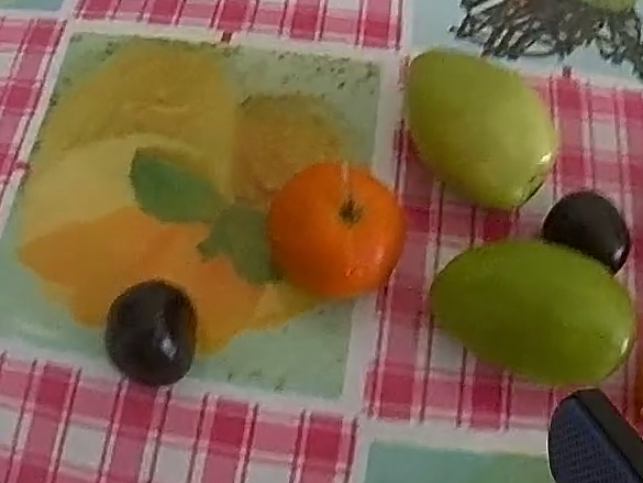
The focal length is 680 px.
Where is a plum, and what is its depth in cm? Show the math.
Position in the image: (151, 332)
Endpoints: (150, 281), (150, 387)
Apparent size = 387 - 281 = 106 px
Physical size ~ 2.9 cm
Depth = focal length * physical size / apparent size = 680 * 2.9 / 106 = 18.6 cm
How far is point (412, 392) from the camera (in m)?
0.180
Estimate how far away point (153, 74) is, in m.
0.232
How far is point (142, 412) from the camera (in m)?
0.182
